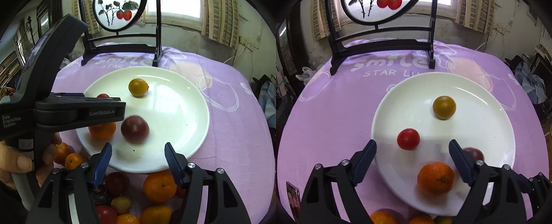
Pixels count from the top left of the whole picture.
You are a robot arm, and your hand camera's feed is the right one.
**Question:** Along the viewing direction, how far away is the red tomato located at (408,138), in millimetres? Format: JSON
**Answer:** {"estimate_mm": 133}

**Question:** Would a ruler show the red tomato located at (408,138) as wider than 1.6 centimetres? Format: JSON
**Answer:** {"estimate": true}

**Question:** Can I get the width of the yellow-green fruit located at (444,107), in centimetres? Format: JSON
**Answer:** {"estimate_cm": 3.9}

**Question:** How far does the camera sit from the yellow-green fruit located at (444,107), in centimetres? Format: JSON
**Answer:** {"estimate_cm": 16.1}

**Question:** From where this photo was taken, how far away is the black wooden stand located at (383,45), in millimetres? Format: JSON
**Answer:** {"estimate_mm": 289}

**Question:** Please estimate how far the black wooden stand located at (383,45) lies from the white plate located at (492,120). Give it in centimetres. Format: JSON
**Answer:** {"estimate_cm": 37.5}

